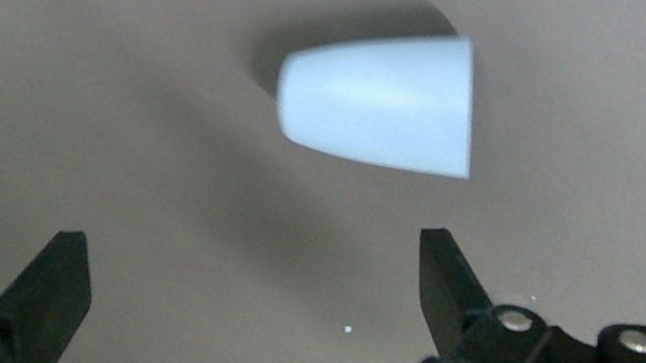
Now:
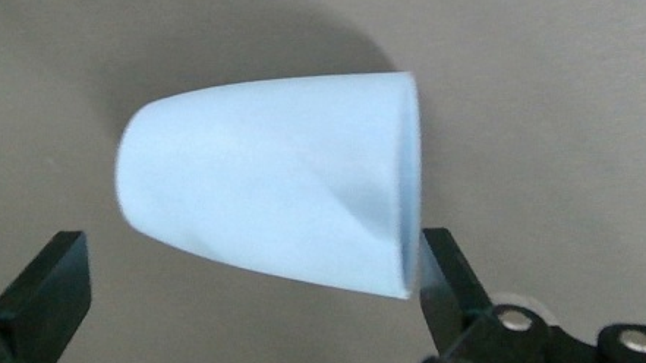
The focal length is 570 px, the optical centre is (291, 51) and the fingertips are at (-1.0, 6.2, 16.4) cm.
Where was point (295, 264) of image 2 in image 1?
[403, 161]
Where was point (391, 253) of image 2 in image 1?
[464, 154]
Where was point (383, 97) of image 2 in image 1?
[453, 54]
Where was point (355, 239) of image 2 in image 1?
[444, 147]
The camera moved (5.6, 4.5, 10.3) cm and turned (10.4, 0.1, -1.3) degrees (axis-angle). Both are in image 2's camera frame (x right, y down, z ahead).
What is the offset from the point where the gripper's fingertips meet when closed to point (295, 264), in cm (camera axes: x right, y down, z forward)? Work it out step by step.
Same point in image 1: (403, 161)
Lens distortion: small
Corrected for the turn = (403, 161) rotated by (-10.4, -0.1, 1.3) degrees = (404, 276)
Shift in x = 404 − 295 = 109 px
Pixels from centre = 404 − 291 = 113 px
Depth = (focal length × move right − pixels from centre × move ahead) ÷ shift = (570 × 5.6 − 113 × 10.3) ÷ 109 = (3192 − 1163.9) ÷ 109 = 2028.1 ÷ 109 = 18.6 cm
Right of the camera = (x − centre x) × depth ÷ focal length = (295 − 291) × 18.6 ÷ 570 = 0.1 cm
Down from the camera = (y − centre y) × depth ÷ focal length = (264 − 51) × 18.6 ÷ 570 = 7.0 cm
Offset = (right, down, depth) − fingertips = (0.1, 7.0, 18.6) − (-1.0, 6.2, 16.4) = (1.1, 0.8, 2.2) cm
Between the fingers? no
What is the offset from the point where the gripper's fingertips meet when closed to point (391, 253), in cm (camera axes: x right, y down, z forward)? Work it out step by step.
Same point in image 1: (464, 154)
Lens distortion: small
Corrected for the turn = (464, 154) rotated by (-10.4, -0.1, 1.3) degrees = (468, 270)
Shift in x = 468 − 391 = 77 px
Pixels from centre = 468 − 291 = 177 px
Depth = (focal length × move right − pixels from centre × move ahead) ÷ shift = (570 × 5.6 − 177 × 10.3) ÷ 77 = (3192 − 1823.1) ÷ 77 = 1368.9 ÷ 77 = 17.8 cm
Right of the camera = (x − centre x) × depth ÷ focal length = (391 − 291) × 17.8 ÷ 570 = 3.1 cm
Down from the camera = (y − centre y) × depth ÷ focal length = (253 − 51) × 17.8 ÷ 570 = 6.3 cm
Offset = (right, down, depth) − fingertips = (3.1, 6.3, 17.8) − (-1.0, 6.2, 16.4) = (4.1, 0.1, 1.4) cm
Between the fingers? maybe
